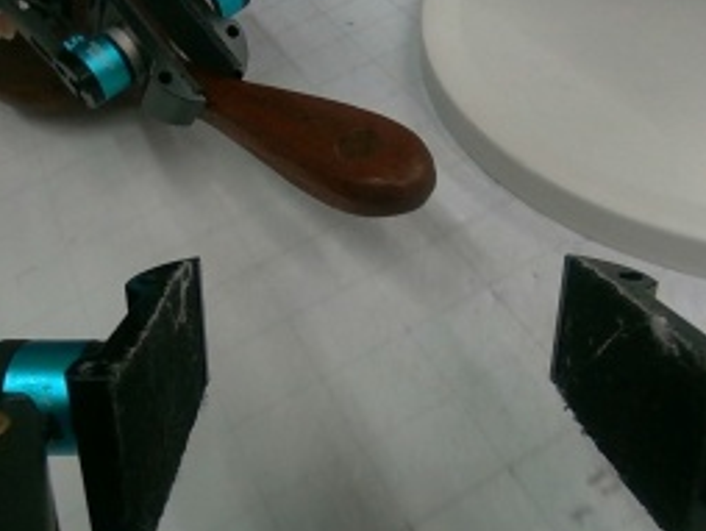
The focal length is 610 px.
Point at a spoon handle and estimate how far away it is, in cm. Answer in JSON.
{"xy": [329, 148], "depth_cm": 12.8}
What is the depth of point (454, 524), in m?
0.120
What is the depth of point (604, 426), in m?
0.088
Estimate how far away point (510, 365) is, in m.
0.137
